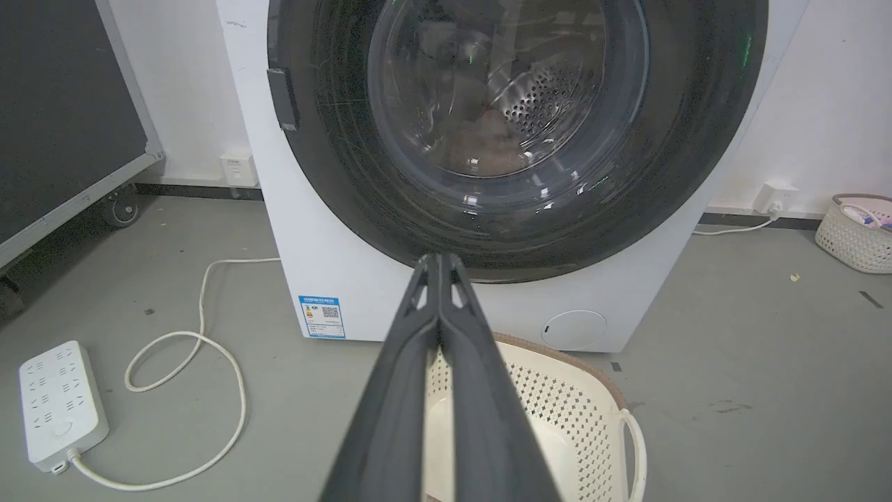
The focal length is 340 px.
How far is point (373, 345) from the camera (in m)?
0.67
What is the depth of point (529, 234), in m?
0.44
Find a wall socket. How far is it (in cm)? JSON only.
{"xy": [778, 192], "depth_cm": 100.7}
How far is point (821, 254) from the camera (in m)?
0.99
